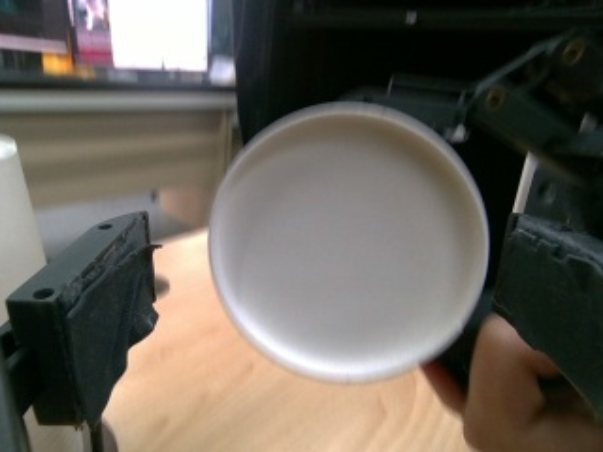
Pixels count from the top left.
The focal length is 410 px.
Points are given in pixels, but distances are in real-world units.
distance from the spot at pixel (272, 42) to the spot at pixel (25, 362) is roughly 142 centimeters
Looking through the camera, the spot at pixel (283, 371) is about 34 centimeters away.
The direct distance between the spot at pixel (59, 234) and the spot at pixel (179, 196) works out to 62 centimeters.
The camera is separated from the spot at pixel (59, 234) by 198 centimeters.
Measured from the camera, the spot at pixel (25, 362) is 6 centimeters away.
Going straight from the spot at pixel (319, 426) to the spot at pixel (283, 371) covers 6 centimeters.
